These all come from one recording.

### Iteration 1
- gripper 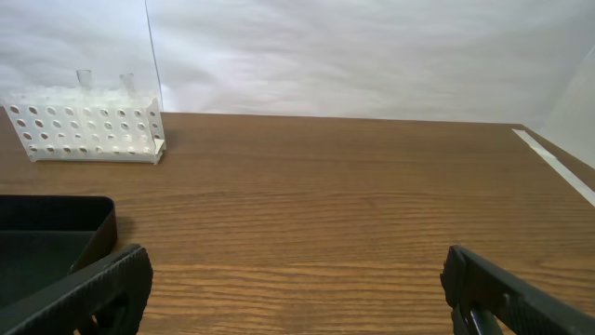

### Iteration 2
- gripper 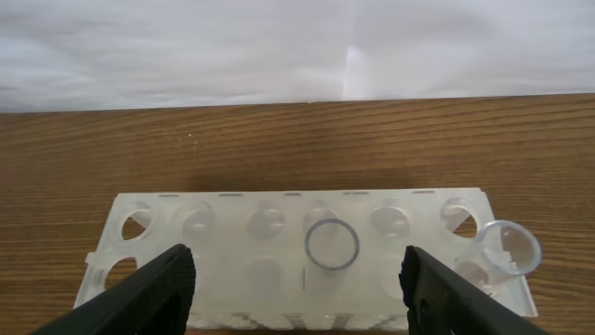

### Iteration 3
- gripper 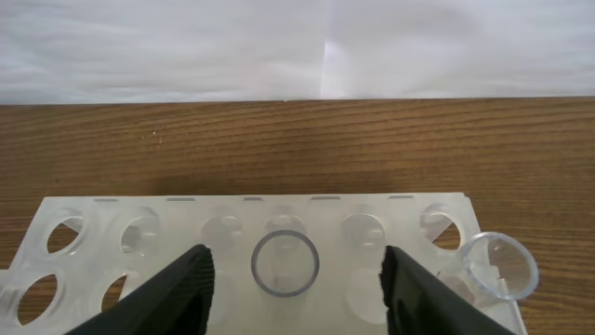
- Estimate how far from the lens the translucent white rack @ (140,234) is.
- 128 mm
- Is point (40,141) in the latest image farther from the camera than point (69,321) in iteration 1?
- yes
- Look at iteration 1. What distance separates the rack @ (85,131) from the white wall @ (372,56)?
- 492 mm
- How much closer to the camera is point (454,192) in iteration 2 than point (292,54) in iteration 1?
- 426 mm
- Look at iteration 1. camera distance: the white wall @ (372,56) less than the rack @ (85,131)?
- no
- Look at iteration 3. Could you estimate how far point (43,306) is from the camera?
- 189 mm
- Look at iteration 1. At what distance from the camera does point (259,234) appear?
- 340 mm
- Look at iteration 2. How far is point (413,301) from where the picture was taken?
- 85 mm
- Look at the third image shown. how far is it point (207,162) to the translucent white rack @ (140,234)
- 122 mm
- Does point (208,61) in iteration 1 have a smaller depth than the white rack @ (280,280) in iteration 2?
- no
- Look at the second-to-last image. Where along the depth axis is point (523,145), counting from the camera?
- 260 mm
